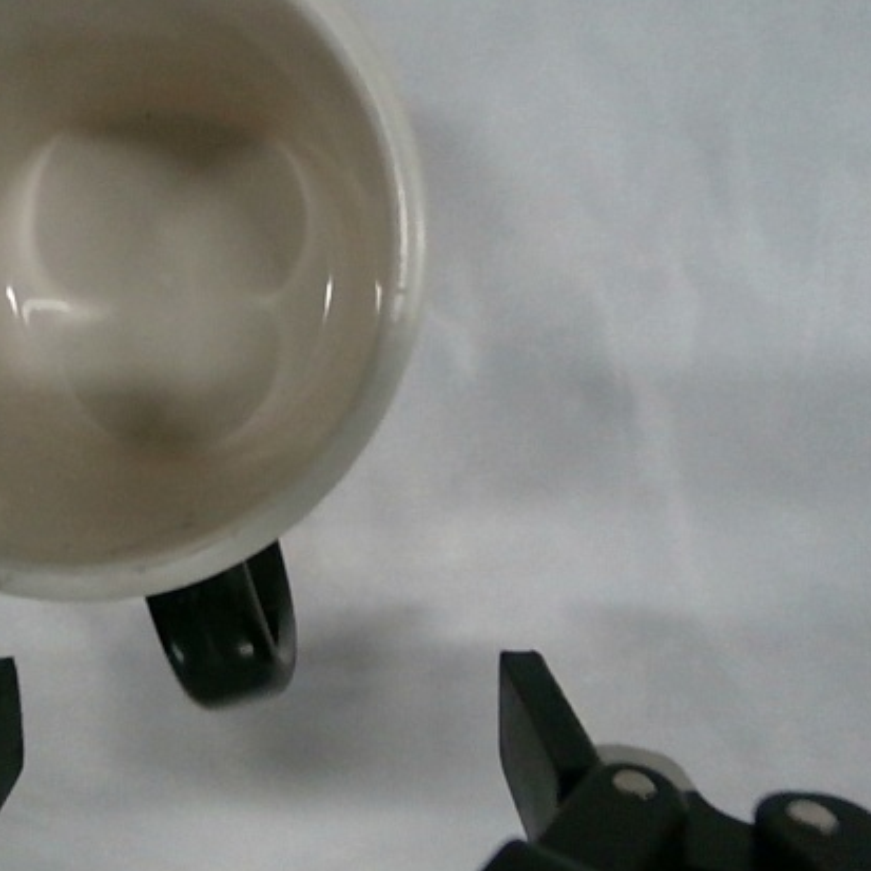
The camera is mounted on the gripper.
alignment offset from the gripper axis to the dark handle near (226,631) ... 0.1 in left, 0.9 in up
